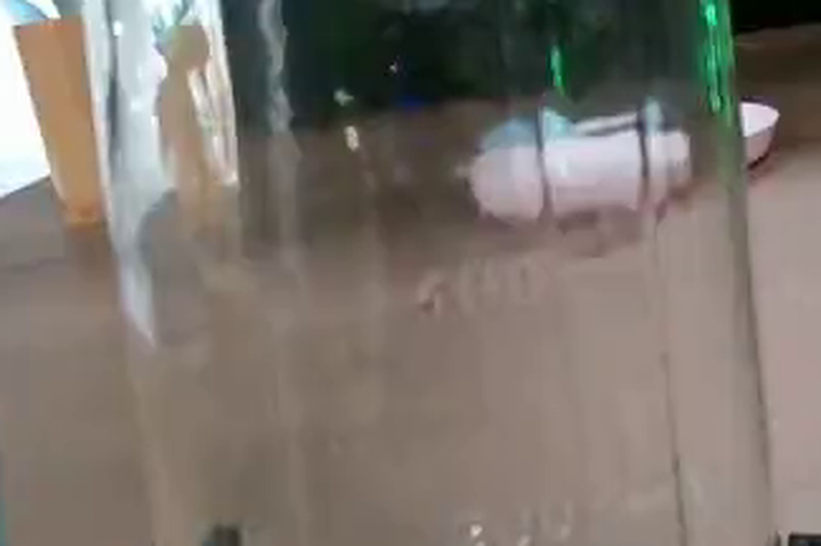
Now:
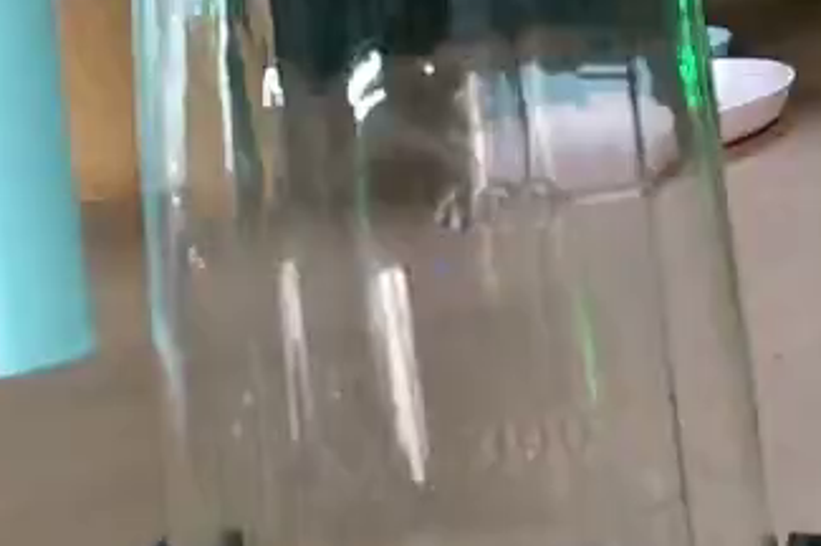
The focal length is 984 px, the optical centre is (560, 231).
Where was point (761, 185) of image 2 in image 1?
hidden
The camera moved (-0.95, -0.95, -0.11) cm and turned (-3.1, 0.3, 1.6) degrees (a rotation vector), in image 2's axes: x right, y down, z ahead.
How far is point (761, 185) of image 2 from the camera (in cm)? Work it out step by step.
Same point in image 1: hidden, so can't triangulate
Depth by eye ≈ 43.1 cm
